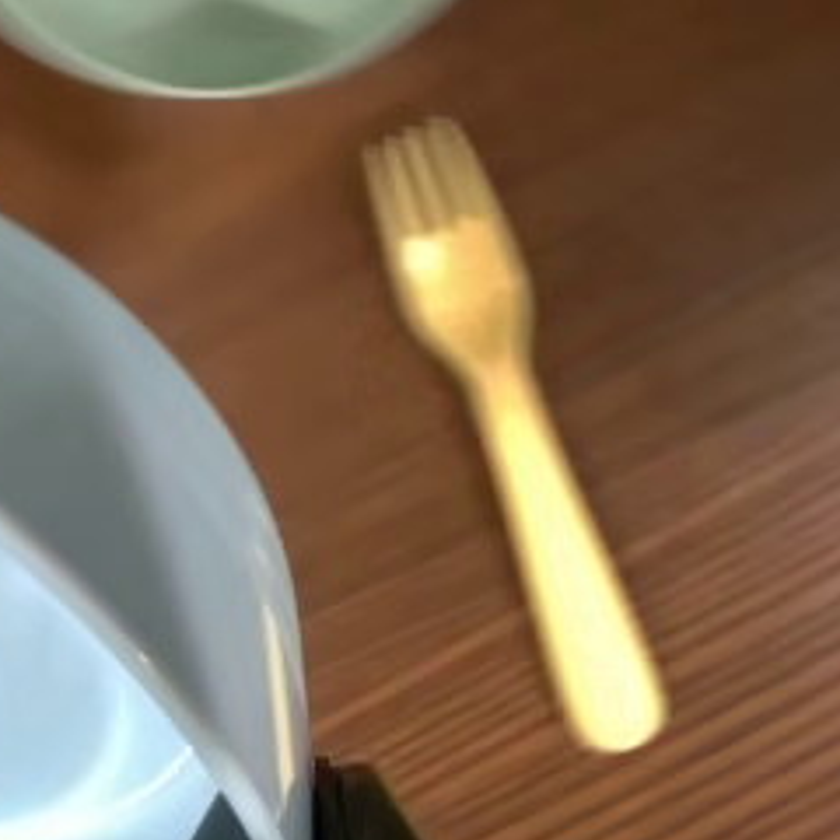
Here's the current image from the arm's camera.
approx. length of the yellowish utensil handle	10.3 cm
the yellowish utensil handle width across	2.1 cm
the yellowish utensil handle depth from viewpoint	28.4 cm
